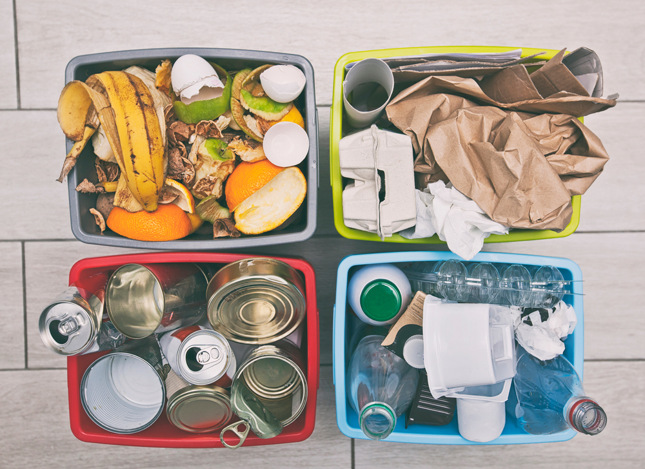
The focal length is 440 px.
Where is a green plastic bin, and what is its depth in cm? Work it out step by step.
Location: (338, 134)
Opposite edges: (333, 98), (573, 231)
Span in pixels = sqrt((573 - 333)**2 + (231 - 98)**2) = 274 px
Real span ~ 29.7 cm
Distance = focal length * real span / span in pixels = 440 * 29.7 / 274 = 47.7 cm
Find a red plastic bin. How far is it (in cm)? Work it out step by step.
Location: (162, 424)
Opposite edges: (67, 372), (318, 351)
Span in pixels = sqrt((318 - 67)**2 + (372 - 351)**2) = 252 px
Real span ~ 27.8 cm
Distance = focal length * real span / span in pixels = 440 * 27.8 / 252 = 48.5 cm
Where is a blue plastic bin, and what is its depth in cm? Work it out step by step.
Location: (449, 429)
Opposite edges: (333, 363), (583, 330)
Span in pixels = sqrt((583 - 333)**2 + (363 - 330)**2) = 252 px
Real span ~ 27.5 cm
Distance = focal length * real span / span in pixels = 440 * 27.5 / 252 = 48.0 cm
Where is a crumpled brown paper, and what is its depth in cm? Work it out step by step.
Location: (504, 145)
Opposite edges: (389, 104), (595, 178)
Span in pixels = sqrt((595 - 389)**2 + (178 - 104)**2) = 219 px
Real span ~ 22.3 cm
Distance = focal length * real span / span in pixels = 440 * 22.3 / 219 = 44.8 cm
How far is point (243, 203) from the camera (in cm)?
45.8
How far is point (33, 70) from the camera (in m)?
0.641
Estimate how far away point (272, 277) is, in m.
0.441
